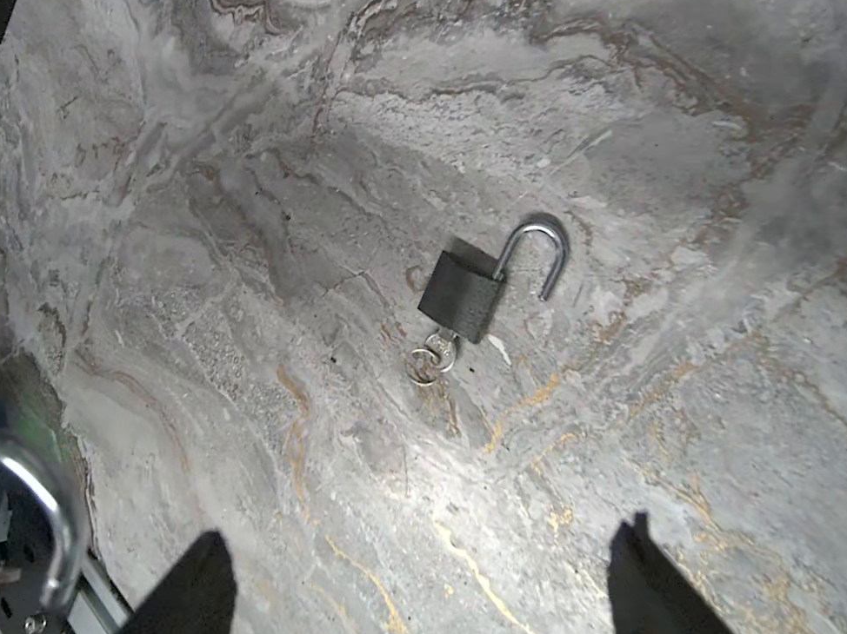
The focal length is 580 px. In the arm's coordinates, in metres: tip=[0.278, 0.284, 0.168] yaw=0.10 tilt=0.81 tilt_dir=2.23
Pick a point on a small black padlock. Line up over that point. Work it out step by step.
Small black padlock: at (458, 299)
Spot straight below the gripper: (609, 442)
Gap right in the picture ≈ -0.057 m
Gap up in the picture ≈ 0.054 m
Picture right, in the arm's axes = (cos(yaw), sin(yaw)) = (cos(0.10), sin(0.10)) = (0.995, 0.100)
Picture up, in the arm's axes = (-sin(yaw), cos(yaw)) = (-0.100, 0.995)
Move = gap right * picture right + gap up * picture up = -0.057 * (0.995, 0.100) + 0.054 * (-0.100, 0.995) = (-0.062, 0.048) m
Target = tip + move = (0.278, 0.284) + (-0.062, 0.048) = (0.216, 0.332) m
Distance to move = sqrt((-0.062)^2 + 0.048^2) = 0.078 m
Already lined up (within 0.02 m)? 0.078 >= 0.02, so no
